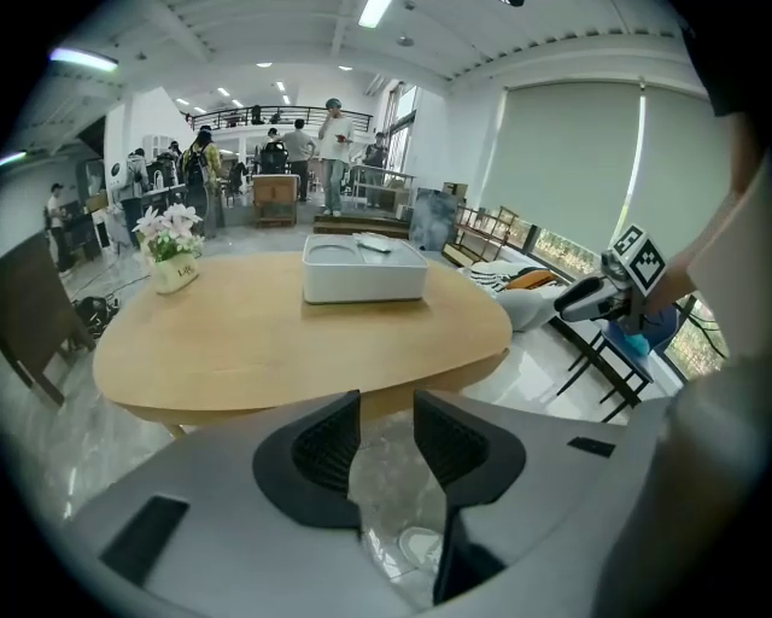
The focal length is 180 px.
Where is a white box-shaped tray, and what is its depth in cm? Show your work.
Position in the image: (363, 272)
Opposite edges: (303, 269), (428, 266)
Size in pixels = sqrt((428 - 303)^2 + (269 - 266)^2) = 125 px
True size: about 24.2 cm
Distance = focal length * true size / size in pixels = 180 * 24.2 / 125 = 34.8 cm
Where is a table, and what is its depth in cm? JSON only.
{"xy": [243, 339], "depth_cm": 24.0}
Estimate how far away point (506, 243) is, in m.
1.98
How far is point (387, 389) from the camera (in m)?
0.23
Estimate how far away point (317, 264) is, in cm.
30.0
